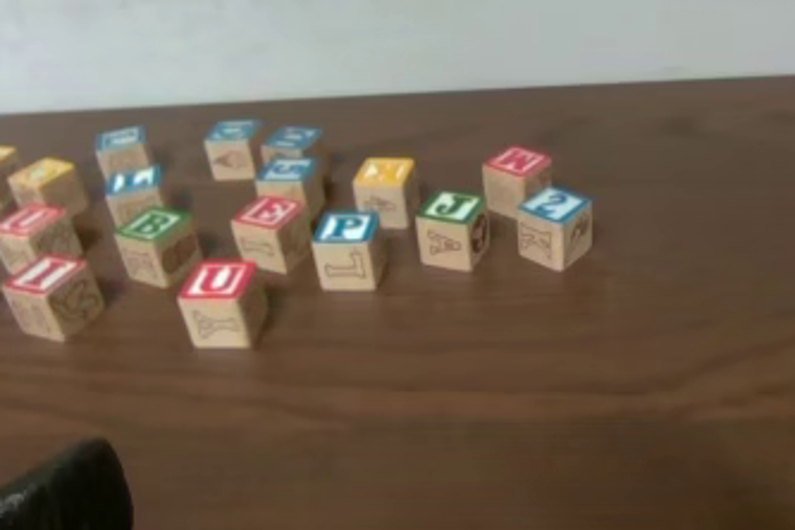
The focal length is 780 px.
Can I get the width of the block seen at (225, 309)? Roughly is fine. Reply in plain English.
Answer:
It's about 4 cm across.
How far back from the lens is the block seen at (225, 309)? Roughly is fine. Reply in plain English.
Answer:
Estimated at 36 cm.
